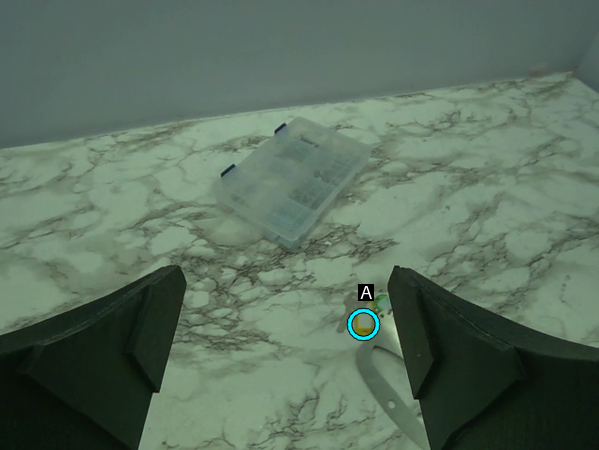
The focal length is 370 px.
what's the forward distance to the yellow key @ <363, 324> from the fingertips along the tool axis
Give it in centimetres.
9.8
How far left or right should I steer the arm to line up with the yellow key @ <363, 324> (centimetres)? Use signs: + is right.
+7.4
